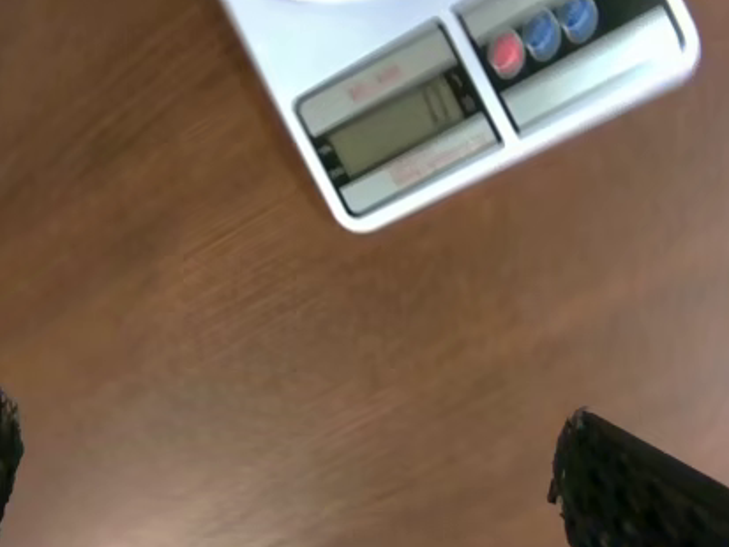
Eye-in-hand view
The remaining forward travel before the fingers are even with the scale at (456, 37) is 16.6 centimetres.
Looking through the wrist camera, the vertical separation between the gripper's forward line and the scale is 4.3 centimetres up.
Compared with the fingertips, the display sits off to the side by 5.1 centimetres right.
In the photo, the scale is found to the right of the gripper.
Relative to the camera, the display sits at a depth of 23.1 centimetres.
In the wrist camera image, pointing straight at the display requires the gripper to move up.
